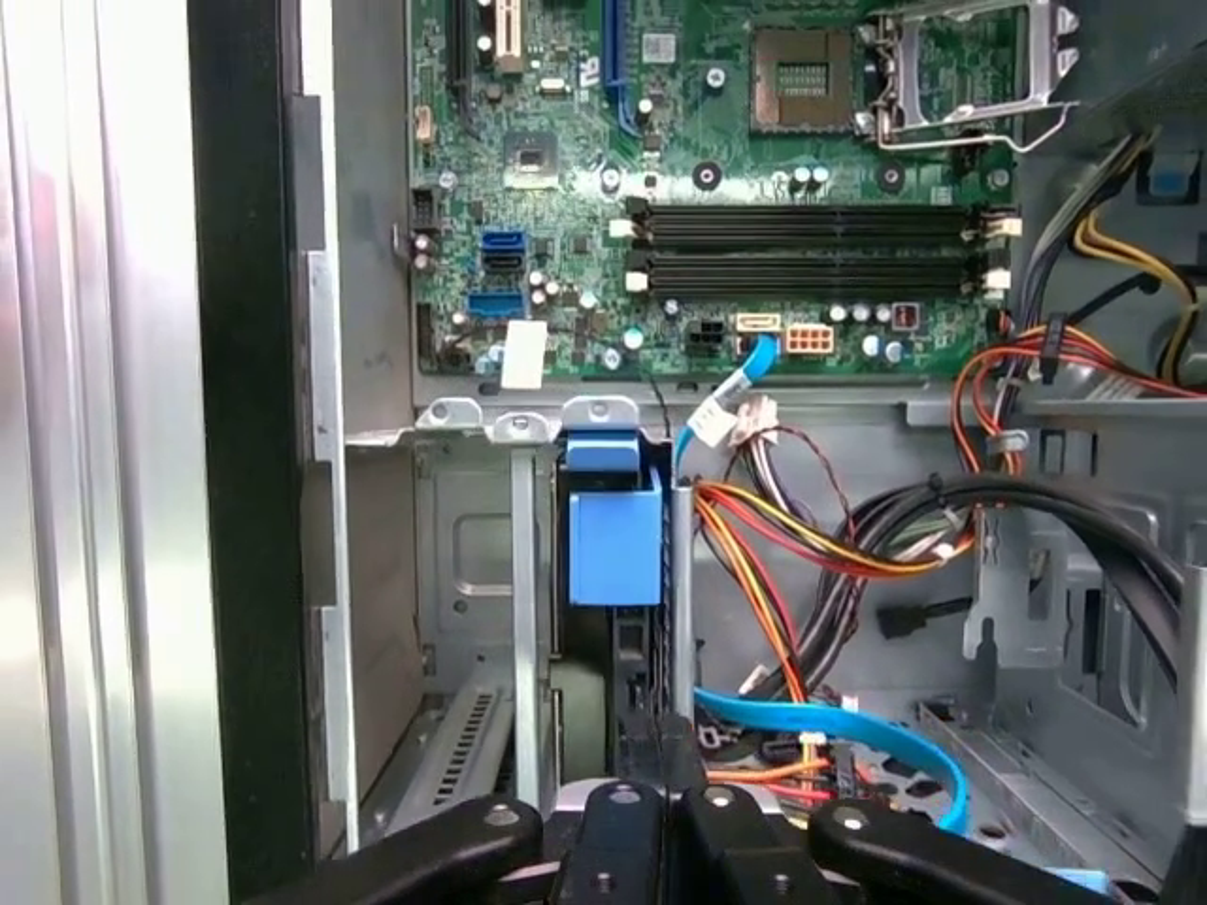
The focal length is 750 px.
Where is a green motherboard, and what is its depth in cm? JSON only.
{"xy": [644, 174], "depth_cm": 30.7}
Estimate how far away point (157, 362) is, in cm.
33.0
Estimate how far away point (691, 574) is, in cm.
18.7
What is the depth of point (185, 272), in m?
0.33
